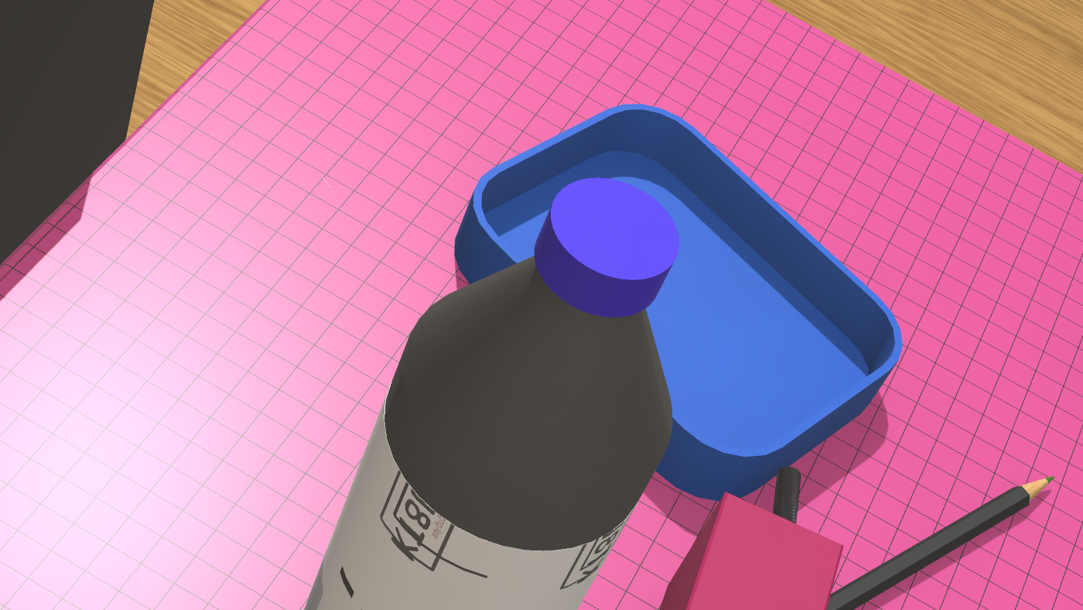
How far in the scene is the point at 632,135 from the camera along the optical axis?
762mm

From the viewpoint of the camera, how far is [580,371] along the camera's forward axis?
0.473 metres

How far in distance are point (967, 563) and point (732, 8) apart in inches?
10.42

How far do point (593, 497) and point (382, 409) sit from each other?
0.203 ft

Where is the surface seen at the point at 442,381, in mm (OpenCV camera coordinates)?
(-23, 18, 486)

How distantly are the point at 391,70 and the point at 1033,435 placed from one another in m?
0.265

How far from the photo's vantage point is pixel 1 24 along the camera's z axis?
0.866 m

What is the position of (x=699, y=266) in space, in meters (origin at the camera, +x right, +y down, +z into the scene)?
(0.056, -0.014, 0.740)

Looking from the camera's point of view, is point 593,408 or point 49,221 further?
point 49,221

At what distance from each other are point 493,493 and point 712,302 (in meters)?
0.261

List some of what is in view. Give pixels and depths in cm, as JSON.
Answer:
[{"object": "tray", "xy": [724, 303], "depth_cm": 73.2}]

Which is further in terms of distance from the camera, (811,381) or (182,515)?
(811,381)

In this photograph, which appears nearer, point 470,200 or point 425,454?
point 425,454

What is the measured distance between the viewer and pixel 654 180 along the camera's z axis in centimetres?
76.2

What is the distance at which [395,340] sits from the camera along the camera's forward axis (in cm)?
68.2

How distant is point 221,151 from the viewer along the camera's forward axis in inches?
28.09

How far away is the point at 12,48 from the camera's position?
89.0cm

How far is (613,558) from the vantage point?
2.134 ft
